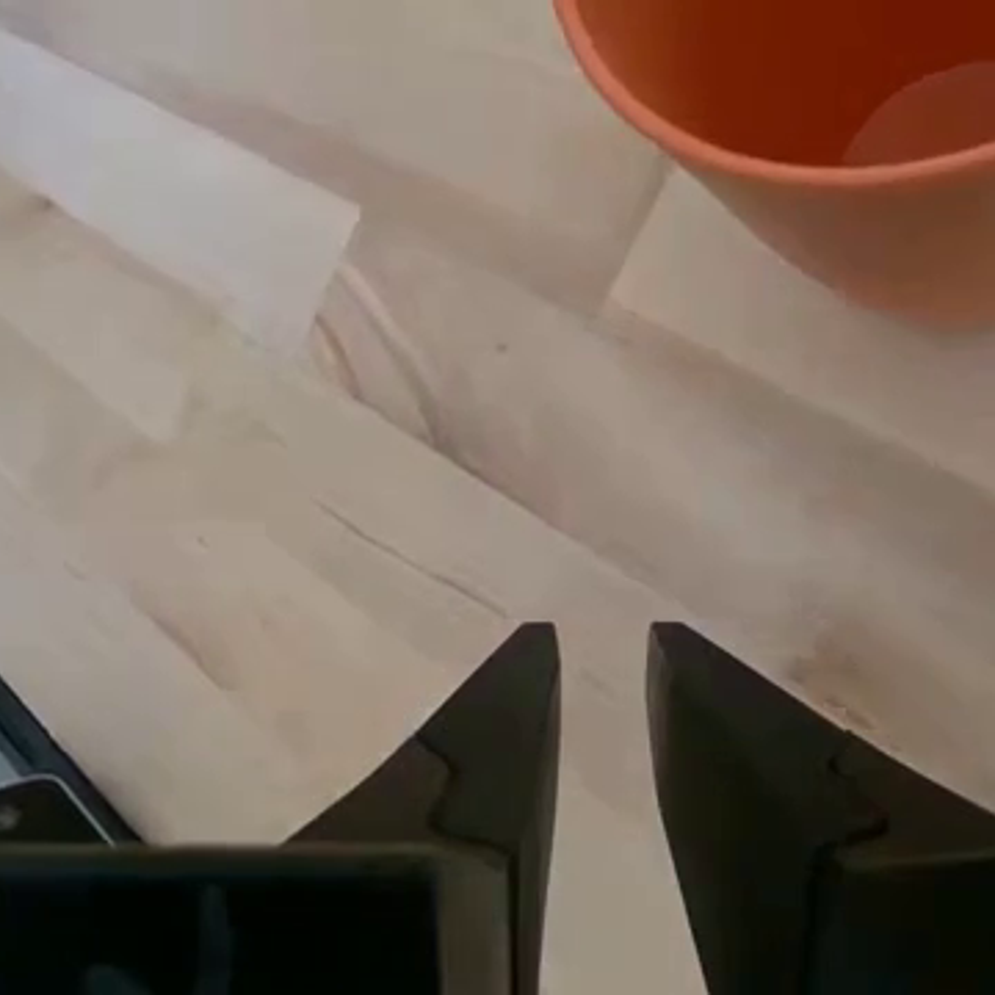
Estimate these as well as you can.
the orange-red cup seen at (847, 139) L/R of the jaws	right
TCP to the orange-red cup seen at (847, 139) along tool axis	10 cm
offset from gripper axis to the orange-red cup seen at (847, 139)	right by 6 cm and up by 6 cm
